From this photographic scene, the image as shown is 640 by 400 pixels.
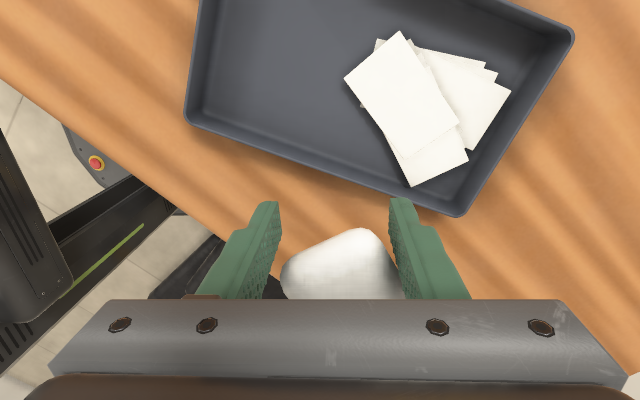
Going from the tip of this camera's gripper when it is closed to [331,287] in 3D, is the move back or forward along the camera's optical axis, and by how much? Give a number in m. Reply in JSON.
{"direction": "back", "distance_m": 0.034}

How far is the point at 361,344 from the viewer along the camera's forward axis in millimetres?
64

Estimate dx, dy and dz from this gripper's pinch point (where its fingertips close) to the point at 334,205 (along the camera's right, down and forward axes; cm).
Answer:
(0.8, -0.3, 16.1)

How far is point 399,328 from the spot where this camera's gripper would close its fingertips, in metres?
0.099

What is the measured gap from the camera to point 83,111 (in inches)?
11.84

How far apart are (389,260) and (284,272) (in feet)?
0.149

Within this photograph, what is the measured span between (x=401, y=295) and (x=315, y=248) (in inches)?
1.64

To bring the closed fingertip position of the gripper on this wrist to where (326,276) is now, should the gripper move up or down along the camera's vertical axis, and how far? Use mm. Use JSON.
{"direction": "down", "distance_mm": 23}

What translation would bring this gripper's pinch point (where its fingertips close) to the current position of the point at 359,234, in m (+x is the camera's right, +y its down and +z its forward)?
(0.009, 0.006, -0.035)

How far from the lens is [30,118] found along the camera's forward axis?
3.811ft

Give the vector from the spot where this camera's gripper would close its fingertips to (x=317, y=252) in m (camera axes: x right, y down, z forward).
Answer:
(-0.008, 0.014, -0.031)

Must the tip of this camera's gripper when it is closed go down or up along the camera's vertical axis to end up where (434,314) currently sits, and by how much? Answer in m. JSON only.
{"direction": "down", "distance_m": 0.017}

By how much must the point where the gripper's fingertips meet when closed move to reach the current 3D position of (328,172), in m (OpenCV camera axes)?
(0.000, -0.032, 0.109)

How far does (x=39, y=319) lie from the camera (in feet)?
1.549

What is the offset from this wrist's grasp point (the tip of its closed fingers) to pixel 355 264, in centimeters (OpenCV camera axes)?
(0.7, 1.7, -3.9)

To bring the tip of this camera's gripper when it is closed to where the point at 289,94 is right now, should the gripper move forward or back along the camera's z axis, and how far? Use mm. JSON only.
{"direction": "forward", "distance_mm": 114}

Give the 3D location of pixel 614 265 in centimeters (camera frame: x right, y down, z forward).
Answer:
(31.2, 6.9, 33.2)

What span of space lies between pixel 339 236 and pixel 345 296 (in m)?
0.025

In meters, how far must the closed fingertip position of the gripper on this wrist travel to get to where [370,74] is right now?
0.149

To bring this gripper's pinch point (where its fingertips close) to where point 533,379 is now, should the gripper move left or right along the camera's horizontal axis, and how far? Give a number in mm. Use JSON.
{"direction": "right", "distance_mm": 31}
